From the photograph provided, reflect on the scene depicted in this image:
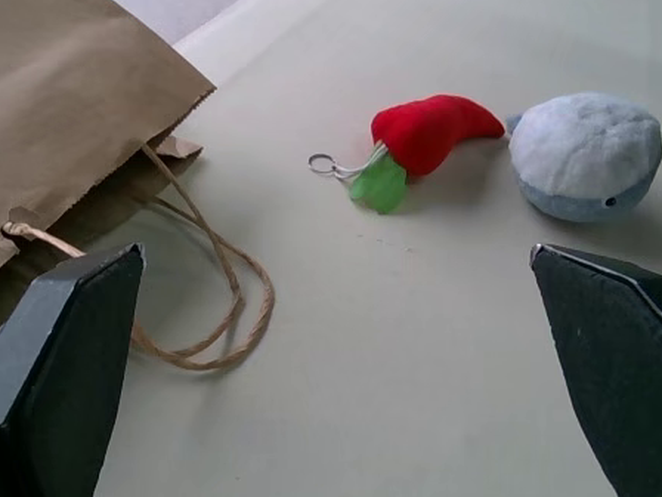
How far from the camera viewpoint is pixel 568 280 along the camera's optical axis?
9.8 centimetres

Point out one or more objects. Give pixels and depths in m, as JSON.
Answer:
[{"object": "grey toy", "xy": [585, 153], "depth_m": 0.302}, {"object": "red toy", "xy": [436, 132], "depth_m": 0.322}]

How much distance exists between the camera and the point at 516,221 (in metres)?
0.337

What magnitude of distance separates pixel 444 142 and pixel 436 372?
132 mm

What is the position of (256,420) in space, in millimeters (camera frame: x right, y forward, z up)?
(-30, 233, -69)

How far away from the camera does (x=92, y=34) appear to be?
29.2 centimetres

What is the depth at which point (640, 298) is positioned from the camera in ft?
0.258

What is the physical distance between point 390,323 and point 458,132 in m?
0.132

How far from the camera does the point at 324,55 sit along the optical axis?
426mm

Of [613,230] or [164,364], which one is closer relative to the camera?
[164,364]

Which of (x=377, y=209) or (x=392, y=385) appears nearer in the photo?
(x=392, y=385)

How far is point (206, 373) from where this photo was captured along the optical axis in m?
0.243

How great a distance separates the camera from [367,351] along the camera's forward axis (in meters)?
0.264

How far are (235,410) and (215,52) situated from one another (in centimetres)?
27.2

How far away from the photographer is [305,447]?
0.229 meters

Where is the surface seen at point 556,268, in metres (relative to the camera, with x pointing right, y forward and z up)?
(0.039, 0.102, -0.003)

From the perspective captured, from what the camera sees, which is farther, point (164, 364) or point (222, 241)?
point (222, 241)

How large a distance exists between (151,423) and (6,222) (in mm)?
99
